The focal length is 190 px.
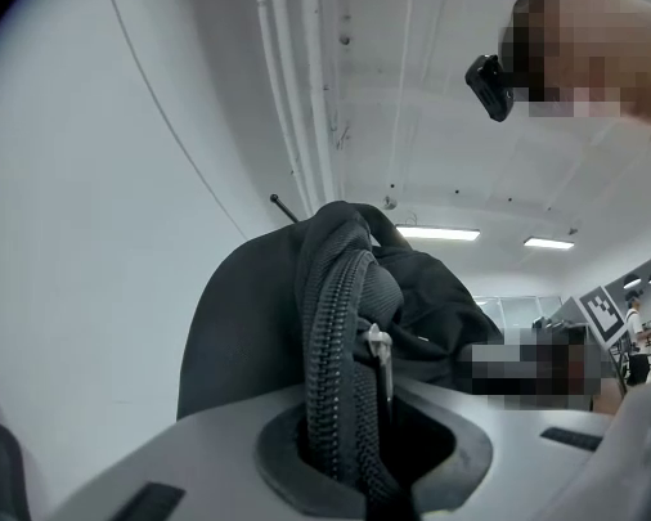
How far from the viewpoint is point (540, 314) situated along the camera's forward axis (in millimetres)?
2301

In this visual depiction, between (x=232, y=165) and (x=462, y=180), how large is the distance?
2959mm

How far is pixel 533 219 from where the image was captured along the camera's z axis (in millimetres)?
2304

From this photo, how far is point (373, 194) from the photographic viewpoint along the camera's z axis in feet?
9.646

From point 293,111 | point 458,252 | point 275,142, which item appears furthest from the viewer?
point 458,252

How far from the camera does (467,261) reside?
307.6cm

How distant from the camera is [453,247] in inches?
122.35

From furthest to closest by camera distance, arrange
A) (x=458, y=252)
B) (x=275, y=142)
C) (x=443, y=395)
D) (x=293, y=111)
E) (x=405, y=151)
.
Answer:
1. (x=458, y=252)
2. (x=405, y=151)
3. (x=275, y=142)
4. (x=293, y=111)
5. (x=443, y=395)

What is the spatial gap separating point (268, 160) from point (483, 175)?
2.904 m

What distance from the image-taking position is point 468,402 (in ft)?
0.175

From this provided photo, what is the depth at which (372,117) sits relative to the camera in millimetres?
2023

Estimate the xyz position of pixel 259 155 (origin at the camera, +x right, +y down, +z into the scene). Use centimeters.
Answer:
(-61.0, -94.3, 165.5)

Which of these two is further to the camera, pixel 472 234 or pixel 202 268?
pixel 472 234

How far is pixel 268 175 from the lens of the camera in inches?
72.85

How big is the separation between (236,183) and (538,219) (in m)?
4.576

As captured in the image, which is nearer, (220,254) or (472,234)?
(220,254)

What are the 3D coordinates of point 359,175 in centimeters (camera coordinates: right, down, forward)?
(46.7, -125.2, 272.2)

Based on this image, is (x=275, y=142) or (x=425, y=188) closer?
(x=275, y=142)

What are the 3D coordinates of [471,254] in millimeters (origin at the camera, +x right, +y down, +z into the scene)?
(2738, -179, 3048)

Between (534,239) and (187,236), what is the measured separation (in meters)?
3.859

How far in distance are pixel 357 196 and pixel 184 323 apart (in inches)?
109.57

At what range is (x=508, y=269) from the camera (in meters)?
2.844

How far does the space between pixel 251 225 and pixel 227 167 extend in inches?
19.67
